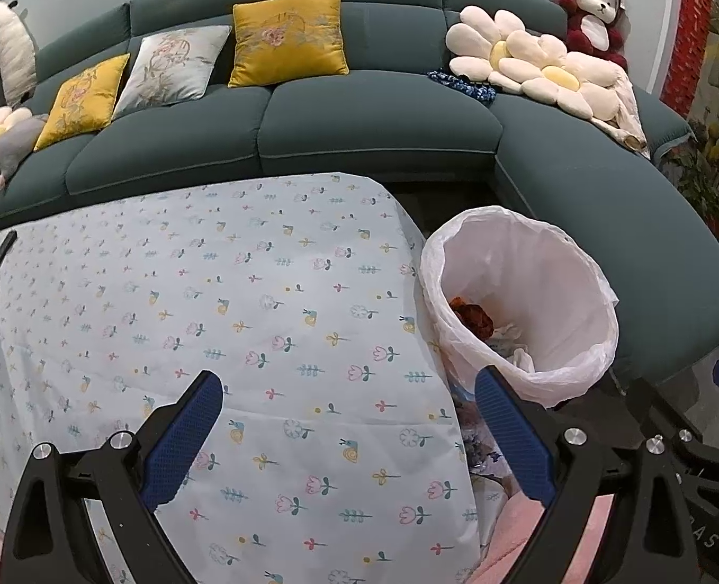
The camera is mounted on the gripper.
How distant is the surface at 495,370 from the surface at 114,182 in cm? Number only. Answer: 106.2
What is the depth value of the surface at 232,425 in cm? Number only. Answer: 25.2
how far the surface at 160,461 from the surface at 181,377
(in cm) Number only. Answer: 24.7
